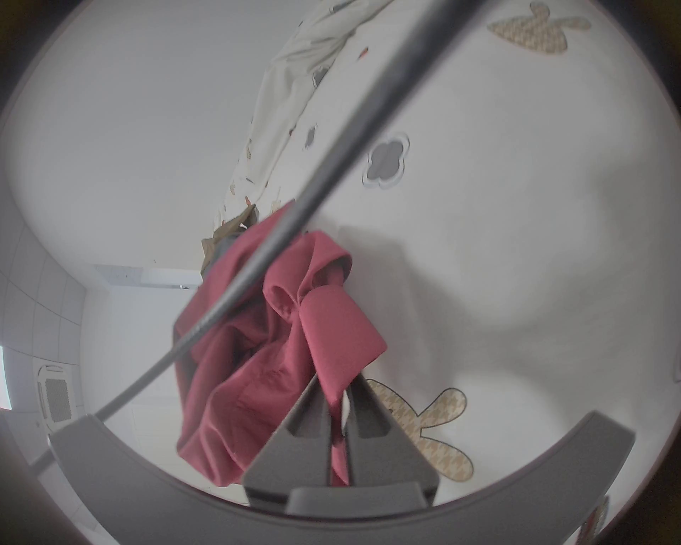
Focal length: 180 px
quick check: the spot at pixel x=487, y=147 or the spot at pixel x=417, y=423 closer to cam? Should be the spot at pixel x=487, y=147.
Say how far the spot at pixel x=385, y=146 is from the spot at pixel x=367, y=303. Around 12.1 centimeters, point to point.
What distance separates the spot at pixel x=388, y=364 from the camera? 11.2 centimeters.
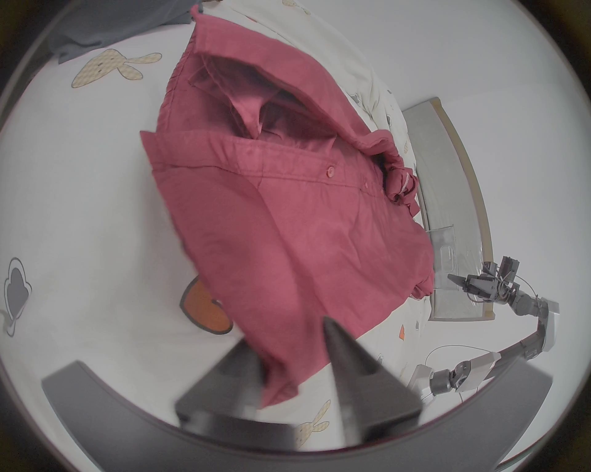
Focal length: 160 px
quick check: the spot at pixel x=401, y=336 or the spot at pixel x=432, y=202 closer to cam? Should be the spot at pixel x=401, y=336.
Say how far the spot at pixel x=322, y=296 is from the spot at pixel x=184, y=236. Around 11.5 centimeters, point to point.
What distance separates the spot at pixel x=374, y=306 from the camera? 15.9 centimeters.
